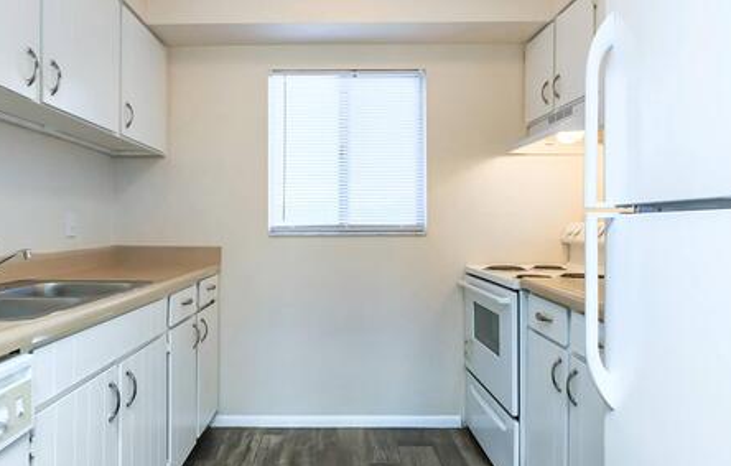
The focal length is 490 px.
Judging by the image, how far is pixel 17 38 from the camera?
135 centimetres

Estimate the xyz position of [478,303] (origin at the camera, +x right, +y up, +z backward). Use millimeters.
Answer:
(572, -369, -2589)

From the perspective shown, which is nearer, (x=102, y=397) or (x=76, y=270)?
(x=102, y=397)

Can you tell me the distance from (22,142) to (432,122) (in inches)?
81.5

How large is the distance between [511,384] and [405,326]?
0.80m

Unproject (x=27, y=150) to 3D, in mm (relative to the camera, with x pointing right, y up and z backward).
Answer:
(-1397, 339, -1871)

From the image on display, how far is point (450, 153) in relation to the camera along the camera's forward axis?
289cm

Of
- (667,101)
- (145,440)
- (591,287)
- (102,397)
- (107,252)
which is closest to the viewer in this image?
(667,101)

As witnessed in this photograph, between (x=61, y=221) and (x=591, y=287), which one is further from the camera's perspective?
(x=61, y=221)

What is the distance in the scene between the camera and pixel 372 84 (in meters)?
2.88

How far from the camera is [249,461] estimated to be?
7.68 feet

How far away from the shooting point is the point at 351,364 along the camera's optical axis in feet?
9.30

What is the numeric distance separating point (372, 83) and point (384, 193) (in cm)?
65

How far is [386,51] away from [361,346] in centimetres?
173

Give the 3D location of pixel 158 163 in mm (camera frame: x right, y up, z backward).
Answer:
(-1216, 404, -2736)

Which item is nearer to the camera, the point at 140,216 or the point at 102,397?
the point at 102,397

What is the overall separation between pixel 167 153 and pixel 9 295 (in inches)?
54.4

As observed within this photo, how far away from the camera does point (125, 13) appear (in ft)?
7.11

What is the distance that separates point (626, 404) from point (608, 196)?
0.40 m

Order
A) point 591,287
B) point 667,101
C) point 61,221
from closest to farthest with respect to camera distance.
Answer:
point 667,101 < point 591,287 < point 61,221

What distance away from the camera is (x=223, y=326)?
277 centimetres

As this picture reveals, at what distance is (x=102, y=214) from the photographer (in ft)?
8.34

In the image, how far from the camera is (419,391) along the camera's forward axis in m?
2.85
